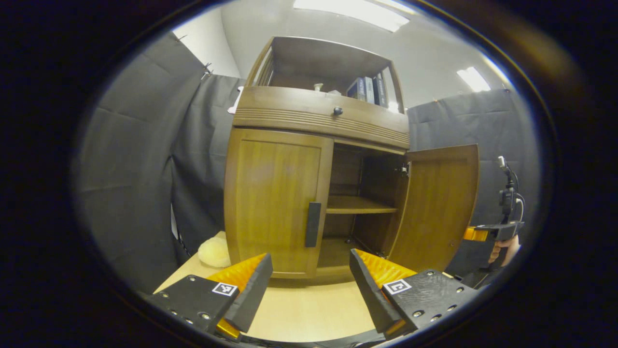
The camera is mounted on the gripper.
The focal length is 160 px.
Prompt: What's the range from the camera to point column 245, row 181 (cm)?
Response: roughly 29 centimeters

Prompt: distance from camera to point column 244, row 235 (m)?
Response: roughly 0.30 meters

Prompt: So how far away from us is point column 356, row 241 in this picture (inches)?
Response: roughly 25 inches

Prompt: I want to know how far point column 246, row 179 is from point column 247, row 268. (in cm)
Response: roughly 22 centimeters

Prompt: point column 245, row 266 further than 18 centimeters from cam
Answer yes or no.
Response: no

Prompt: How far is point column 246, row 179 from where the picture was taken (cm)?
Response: roughly 29 centimeters

